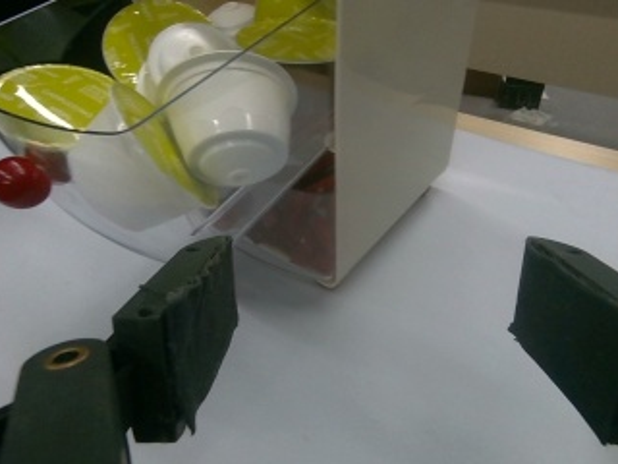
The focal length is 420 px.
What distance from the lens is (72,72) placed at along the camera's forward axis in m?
0.184

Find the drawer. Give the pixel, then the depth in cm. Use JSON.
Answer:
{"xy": [120, 227], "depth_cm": 15.6}

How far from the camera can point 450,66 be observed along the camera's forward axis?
0.249m

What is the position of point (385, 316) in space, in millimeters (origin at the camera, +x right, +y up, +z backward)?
(44, -48, -239)

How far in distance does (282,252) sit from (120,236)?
96 millimetres

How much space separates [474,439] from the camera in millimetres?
184

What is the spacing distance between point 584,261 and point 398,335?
158mm

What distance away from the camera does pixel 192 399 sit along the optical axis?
75 millimetres

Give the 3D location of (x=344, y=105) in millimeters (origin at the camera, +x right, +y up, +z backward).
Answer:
(15, 52, -172)

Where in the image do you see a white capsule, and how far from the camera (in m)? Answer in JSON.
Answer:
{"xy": [228, 107], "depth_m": 0.145}

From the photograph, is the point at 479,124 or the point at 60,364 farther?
the point at 479,124

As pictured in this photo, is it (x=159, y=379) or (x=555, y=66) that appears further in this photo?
(x=555, y=66)

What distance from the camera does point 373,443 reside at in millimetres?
186

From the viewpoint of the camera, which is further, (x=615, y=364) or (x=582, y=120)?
(x=582, y=120)

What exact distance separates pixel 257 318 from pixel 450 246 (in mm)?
137

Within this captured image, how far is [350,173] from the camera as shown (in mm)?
198

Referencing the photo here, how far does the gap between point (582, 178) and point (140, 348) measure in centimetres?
38.2

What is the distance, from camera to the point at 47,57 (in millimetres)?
190

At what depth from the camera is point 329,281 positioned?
23.4cm
